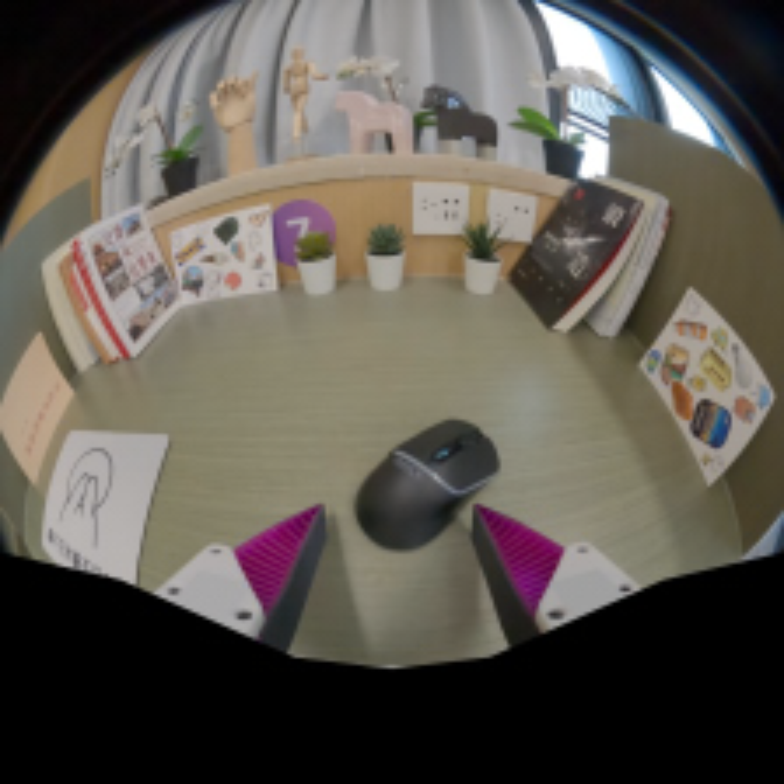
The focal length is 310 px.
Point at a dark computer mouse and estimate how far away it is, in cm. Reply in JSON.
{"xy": [421, 484], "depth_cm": 17.8}
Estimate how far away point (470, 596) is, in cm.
15.4
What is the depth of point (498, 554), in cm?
10.5
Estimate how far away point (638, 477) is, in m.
0.202
